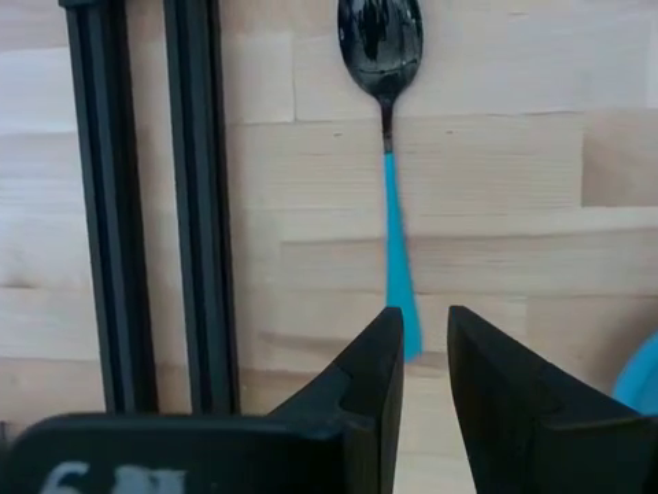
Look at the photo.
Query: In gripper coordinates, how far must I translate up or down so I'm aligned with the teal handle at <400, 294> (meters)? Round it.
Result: You'd move 0.05 meters down.
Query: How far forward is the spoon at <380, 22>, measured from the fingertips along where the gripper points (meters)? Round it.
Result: 0.14 meters or so.
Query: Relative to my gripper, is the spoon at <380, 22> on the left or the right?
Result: Left.
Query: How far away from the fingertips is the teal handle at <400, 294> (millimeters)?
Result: It measures 129 millimeters.
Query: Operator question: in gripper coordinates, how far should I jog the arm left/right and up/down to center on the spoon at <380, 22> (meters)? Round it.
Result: Move the gripper 0.01 meters left and 0.09 meters up.
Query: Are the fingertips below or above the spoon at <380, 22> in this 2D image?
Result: The fingertips appear below the spoon at <380, 22> in the 2D image.
